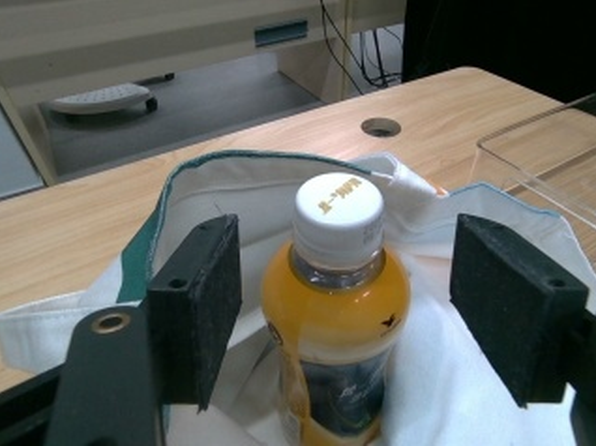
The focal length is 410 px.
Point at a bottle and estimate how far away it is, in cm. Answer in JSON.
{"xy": [334, 283], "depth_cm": 14.0}
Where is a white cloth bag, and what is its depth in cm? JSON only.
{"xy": [450, 405], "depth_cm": 20.6}
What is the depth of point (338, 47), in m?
1.641
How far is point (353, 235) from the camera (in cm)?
12.7
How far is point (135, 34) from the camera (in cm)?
124.8
